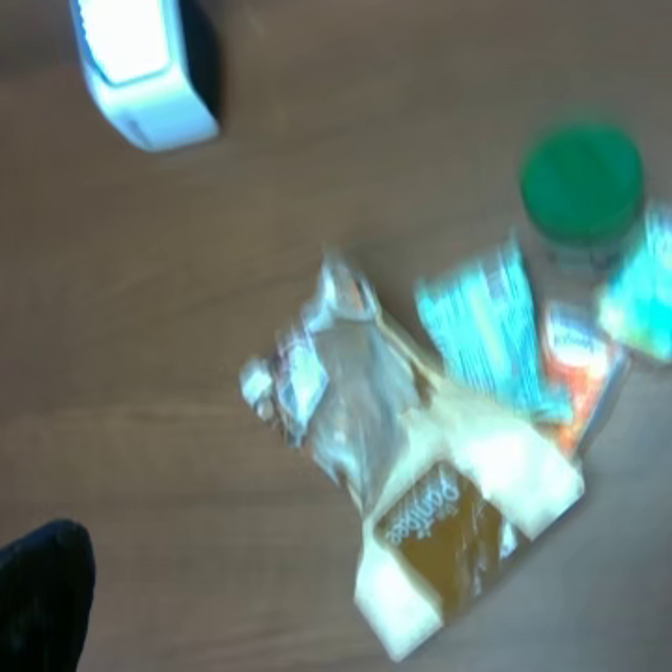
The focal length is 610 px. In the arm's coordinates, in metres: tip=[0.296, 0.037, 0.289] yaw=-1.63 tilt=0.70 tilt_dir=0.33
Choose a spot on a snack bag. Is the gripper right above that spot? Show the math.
Snack bag: pixel (462, 482)
Where the gripper would land: (546, 493)
Error right in the picture ~ -0.044 m
Error up in the picture ~ 0.005 m
Picture right, in the arm's axes = (cos(yaw), sin(yaw)) = (cos(-1.63), sin(-1.63)) = (-0.059, -0.998)
Picture up, in the arm's axes = (-sin(yaw), cos(yaw)) = (0.998, -0.059)
Move = error right * picture right + error up * picture up = -0.044 * (-0.059, -0.998) + 0.005 * (0.998, -0.059) = (0.008, 0.044) m
New position = tip + move = (0.296, 0.037) + (0.008, 0.044) = (0.304, 0.081) m
Length of the move = sqrt(0.008**2 + 0.044**2) = 0.045 m
Lined up (within 0.02 m)? 0.045 >= 0.02, so no
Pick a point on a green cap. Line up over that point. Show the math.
Green cap: pixel (583, 167)
Where the gripper would land: (546, 493)
Error right in the picture ~ 0.029 m
Error up in the picture ~ 0.175 m
Picture right, in the arm's axes = (cos(yaw), sin(yaw)) = (cos(-1.63), sin(-1.63)) = (-0.059, -0.998)
Picture up, in the arm's axes = (-sin(yaw), cos(yaw)) = (0.998, -0.059)
Move = error right * picture right + error up * picture up = 0.029 * (-0.059, -0.998) + 0.175 * (0.998, -0.059) = (0.173, -0.039) m
New position = tip + move = (0.296, 0.037) + (0.173, -0.039) = (0.469, -0.002) m
Length of the move = sqrt(0.173**2 + (-0.039)**2) = 0.177 m
Lined up before moving (within 0.02 m)? 0.177 >= 0.02, so no
